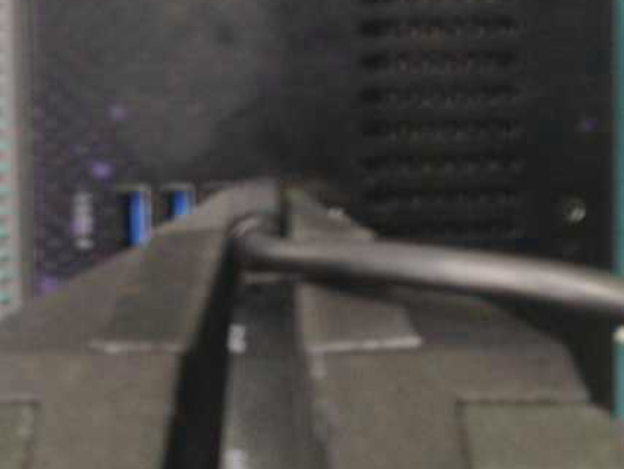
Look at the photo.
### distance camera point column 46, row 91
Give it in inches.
approximately 7 in

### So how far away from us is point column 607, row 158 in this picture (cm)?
approximately 19 cm

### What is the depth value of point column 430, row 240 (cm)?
approximately 19 cm

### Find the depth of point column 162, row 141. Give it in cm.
approximately 18 cm

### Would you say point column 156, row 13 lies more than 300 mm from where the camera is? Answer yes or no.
no

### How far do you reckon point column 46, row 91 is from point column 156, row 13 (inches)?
approximately 1 in

